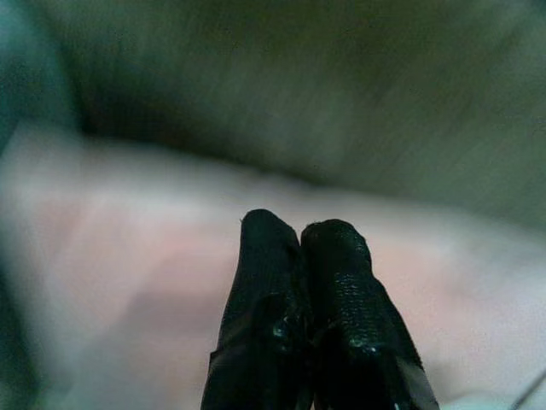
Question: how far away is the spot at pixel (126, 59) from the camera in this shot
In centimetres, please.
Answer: 19.0

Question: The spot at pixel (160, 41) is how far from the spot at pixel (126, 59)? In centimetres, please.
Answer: 2.6

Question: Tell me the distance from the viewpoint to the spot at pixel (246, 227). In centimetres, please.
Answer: 8.8

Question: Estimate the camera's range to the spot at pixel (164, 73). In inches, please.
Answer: 7.3

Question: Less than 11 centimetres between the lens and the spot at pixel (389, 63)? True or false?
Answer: False.

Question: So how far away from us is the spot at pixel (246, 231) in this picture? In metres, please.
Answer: 0.085

